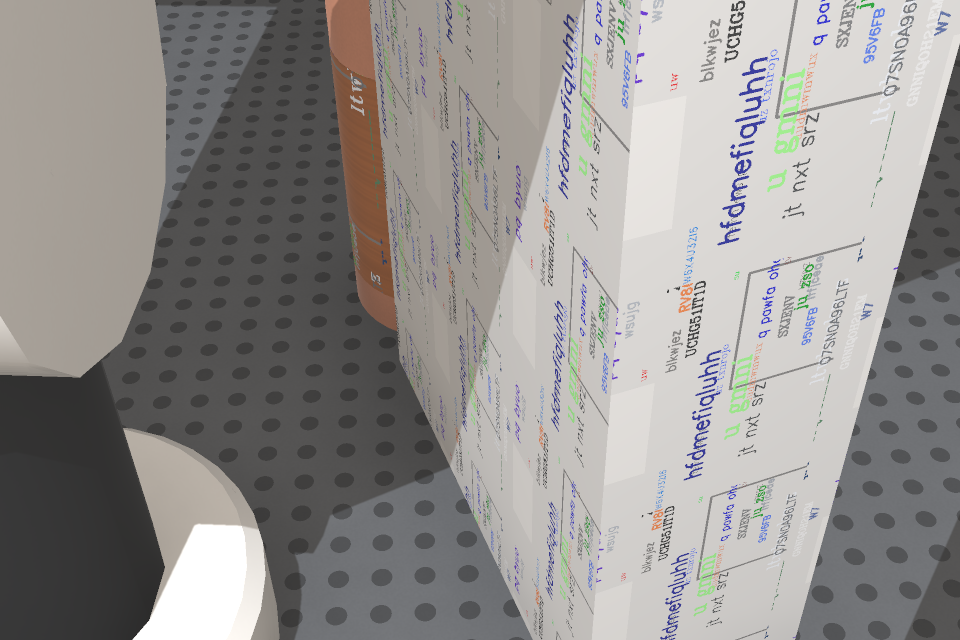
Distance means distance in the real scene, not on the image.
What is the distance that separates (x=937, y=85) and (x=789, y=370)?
60mm

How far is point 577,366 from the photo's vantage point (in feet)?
0.745

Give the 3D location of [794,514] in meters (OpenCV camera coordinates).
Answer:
(0.069, 0.043, 0.262)

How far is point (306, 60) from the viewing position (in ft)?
1.804

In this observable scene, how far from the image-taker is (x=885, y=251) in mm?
216

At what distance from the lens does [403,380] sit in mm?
393

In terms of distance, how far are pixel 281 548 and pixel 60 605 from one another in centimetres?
9.4

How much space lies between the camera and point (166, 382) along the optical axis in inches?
15.52

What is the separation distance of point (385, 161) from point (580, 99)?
0.156m

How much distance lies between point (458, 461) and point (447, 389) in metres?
0.024

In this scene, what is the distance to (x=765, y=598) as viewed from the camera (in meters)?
0.281

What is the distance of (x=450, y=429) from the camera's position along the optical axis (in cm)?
35.0

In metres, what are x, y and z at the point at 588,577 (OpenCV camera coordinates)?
(0.023, 0.055, 0.255)

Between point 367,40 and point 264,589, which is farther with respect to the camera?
point 367,40

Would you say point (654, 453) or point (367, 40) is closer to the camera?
point (654, 453)

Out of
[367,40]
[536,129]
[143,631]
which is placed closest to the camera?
[536,129]

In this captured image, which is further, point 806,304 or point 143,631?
point 143,631

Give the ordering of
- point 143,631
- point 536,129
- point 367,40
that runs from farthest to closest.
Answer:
point 367,40 > point 143,631 > point 536,129

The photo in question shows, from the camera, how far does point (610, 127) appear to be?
184mm

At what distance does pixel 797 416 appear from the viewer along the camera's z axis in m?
0.239

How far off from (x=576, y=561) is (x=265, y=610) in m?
0.085

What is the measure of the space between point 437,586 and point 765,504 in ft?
0.365

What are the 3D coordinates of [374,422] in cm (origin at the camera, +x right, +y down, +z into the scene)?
(-3.3, 3.2, 37.9)
